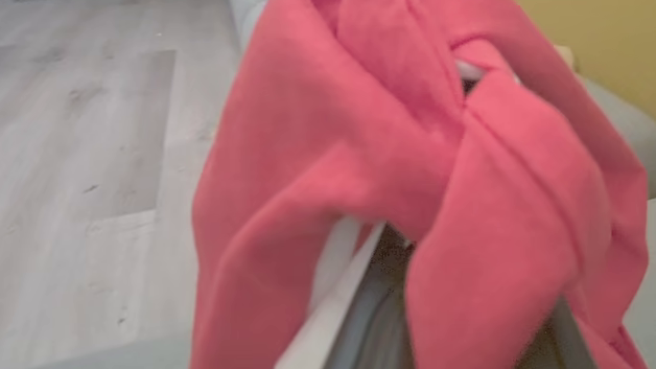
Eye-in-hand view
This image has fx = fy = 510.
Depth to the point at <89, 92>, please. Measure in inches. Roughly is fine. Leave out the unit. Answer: 75
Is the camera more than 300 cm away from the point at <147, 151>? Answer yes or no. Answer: No
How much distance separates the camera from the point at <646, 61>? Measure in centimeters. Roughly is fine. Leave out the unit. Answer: 77
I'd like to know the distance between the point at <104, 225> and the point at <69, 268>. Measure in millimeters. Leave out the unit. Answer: 131
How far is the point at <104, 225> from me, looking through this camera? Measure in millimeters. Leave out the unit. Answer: 1212
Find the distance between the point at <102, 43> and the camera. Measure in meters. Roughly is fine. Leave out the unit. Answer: 2.42
